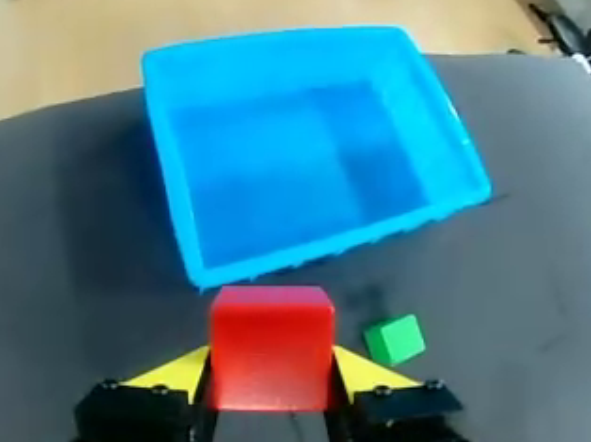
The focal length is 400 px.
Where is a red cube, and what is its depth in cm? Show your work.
Location: (271, 333)
Endpoints: (211, 348), (332, 348)
Size in pixels = 332 − 211 = 121 px
Physical size ≈ 3.1 cm
Depth = focal length × physical size ÷ size in pixels = 400 × 3.1 ÷ 121 = 10.2 cm
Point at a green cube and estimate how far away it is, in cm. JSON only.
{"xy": [396, 339], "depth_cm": 25.5}
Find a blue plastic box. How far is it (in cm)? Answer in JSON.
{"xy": [317, 142], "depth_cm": 33.2}
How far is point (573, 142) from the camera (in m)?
0.424
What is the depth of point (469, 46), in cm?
157.1
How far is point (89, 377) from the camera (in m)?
0.236
